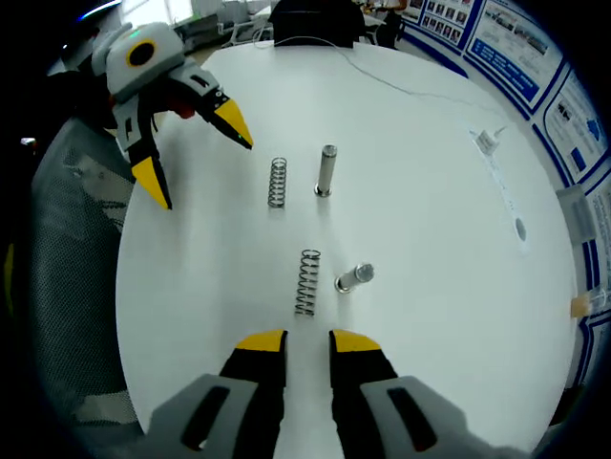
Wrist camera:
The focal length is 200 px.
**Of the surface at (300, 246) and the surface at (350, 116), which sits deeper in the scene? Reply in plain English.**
That's the surface at (350, 116).

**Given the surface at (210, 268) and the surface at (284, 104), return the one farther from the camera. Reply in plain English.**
That would be the surface at (284, 104).

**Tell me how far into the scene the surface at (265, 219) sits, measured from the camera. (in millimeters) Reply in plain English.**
I'd say 182 mm.

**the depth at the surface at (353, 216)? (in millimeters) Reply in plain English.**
The surface at (353, 216) sits about 186 mm away.

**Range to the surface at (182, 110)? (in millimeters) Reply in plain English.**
Close to 150 mm.

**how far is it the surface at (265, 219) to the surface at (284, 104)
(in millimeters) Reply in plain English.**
About 187 mm, straight-line.

